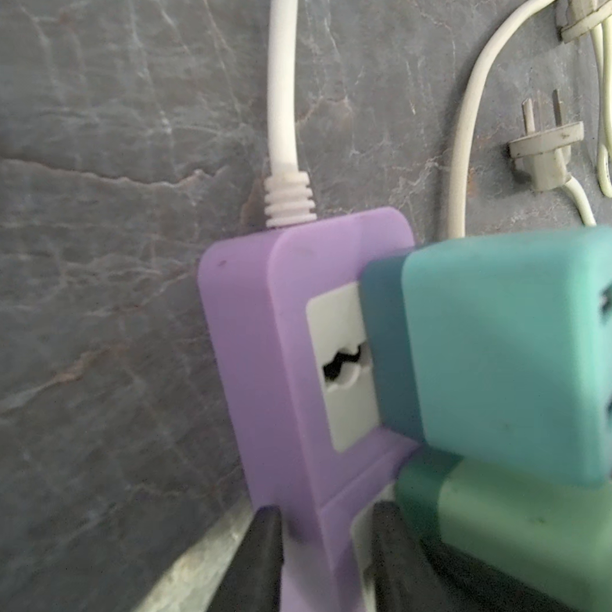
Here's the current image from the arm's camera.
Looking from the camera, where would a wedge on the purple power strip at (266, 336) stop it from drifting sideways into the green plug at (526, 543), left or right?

right

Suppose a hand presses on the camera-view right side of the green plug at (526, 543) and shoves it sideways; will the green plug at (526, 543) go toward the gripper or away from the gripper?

toward the gripper

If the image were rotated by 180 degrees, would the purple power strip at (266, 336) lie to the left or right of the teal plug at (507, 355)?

right

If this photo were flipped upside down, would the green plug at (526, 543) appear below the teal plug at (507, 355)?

no

